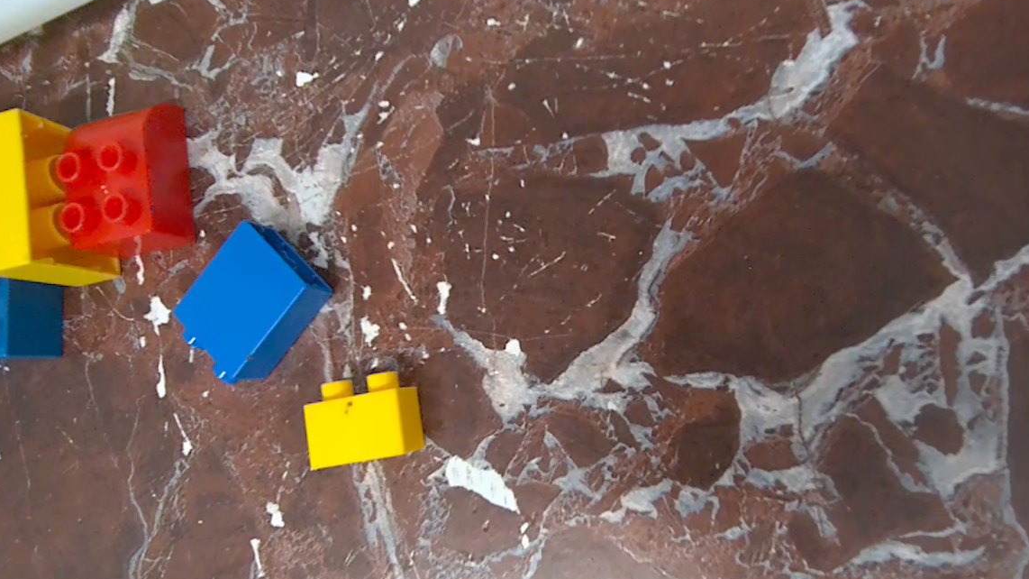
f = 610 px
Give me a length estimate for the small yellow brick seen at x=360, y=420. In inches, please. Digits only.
1.4
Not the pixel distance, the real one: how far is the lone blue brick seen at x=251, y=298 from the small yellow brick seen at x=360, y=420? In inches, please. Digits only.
2.1
